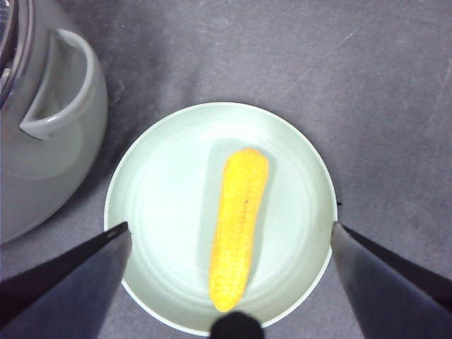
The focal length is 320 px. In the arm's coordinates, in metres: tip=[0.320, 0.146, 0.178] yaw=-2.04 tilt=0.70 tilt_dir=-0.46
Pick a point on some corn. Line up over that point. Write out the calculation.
Corn: at (239, 226)
Where the gripper would land: (231, 252)
Offset right in the picture ≈ 0.007 m
Offset up in the picture ≈ 0.020 m
Picture right, in the arm's axes = (cos(yaw), sin(yaw)) = (cos(-2.04), sin(-2.04)) = (-0.452, -0.892)
Picture up, in the arm's axes = (-sin(yaw), cos(yaw)) = (0.892, -0.452)
Move = offset right · picture right + offset up · picture up = 0.007 · (-0.452, -0.892) + 0.020 · (0.892, -0.452) = (0.015, -0.015) m
Target = tip + move = (0.320, 0.146) + (0.015, -0.015) = (0.335, 0.131) m
Distance to move = √(0.015² + (-0.015)²) = 0.021 m
Lined up to begin with (within 0.02 m)? 0.021 ≥ 0.02, so no
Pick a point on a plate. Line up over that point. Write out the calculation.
Plate: at (163, 177)
Where the gripper would land: (231, 252)
Offset right in the picture ≈ -0.066 m
Offset up in the picture ≈ 0.071 m
Picture right, in the arm's axes = (cos(yaw), sin(yaw)) = (cos(-2.04), sin(-2.04)) = (-0.452, -0.892)
Picture up, in the arm's axes = (-sin(yaw), cos(yaw)) = (0.892, -0.452)
Move = offset right · picture right + offset up · picture up = -0.066 · (-0.452, -0.892) + 0.071 · (0.892, -0.452) = (0.093, 0.027) m
Target = tip + move = (0.320, 0.146) + (0.093, 0.027) = (0.413, 0.173) m
Distance to move = √(0.093² + 0.027²) = 0.097 m
Lined up to begin with (within 0.02 m)? 0.097 ≥ 0.02, so no
